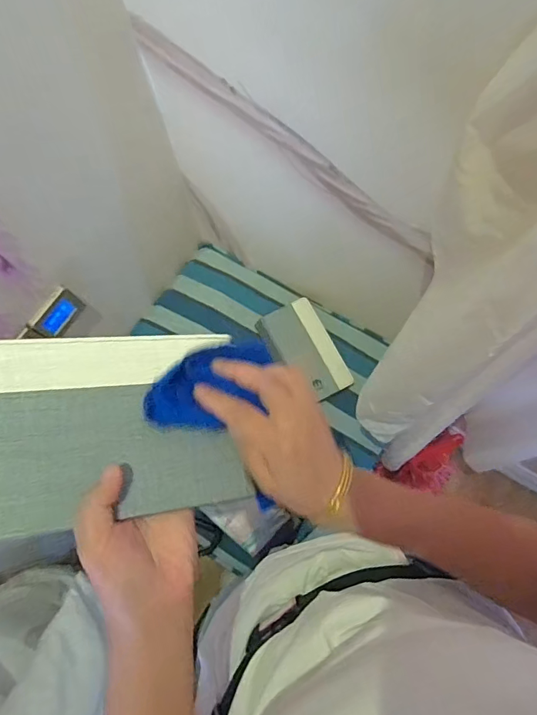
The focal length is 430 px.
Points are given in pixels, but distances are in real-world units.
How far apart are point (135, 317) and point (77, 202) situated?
323 mm

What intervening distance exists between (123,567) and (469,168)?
445mm

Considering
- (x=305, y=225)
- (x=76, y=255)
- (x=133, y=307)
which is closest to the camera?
(x=76, y=255)

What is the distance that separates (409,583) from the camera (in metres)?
0.350

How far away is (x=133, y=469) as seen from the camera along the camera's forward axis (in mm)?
291

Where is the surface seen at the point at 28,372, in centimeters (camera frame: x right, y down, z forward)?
(-16.1, 1.0, 29.9)

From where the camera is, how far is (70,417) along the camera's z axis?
0.953 feet

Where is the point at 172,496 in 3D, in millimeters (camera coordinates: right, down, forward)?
(-63, 92, 288)

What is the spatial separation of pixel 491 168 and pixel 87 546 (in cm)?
44.5

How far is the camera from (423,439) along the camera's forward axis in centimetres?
79.7

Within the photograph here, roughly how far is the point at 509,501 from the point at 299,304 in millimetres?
938

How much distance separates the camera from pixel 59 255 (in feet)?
2.311

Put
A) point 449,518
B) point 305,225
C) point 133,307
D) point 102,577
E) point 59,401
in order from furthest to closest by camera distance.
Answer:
1. point 133,307
2. point 305,225
3. point 449,518
4. point 59,401
5. point 102,577

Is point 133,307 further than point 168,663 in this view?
Yes

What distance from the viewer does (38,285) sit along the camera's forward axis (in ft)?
2.270

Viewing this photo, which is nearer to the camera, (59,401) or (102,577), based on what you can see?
(102,577)

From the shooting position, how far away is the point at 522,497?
125.7 centimetres

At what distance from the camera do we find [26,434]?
27.9cm

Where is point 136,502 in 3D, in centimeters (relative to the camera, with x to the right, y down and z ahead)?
(-8.4, 9.4, 28.1)

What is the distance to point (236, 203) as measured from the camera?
2.844 feet

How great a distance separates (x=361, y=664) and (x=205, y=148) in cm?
75.4

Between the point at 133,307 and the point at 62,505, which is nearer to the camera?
the point at 62,505

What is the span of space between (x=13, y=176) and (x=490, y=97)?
1.869 feet
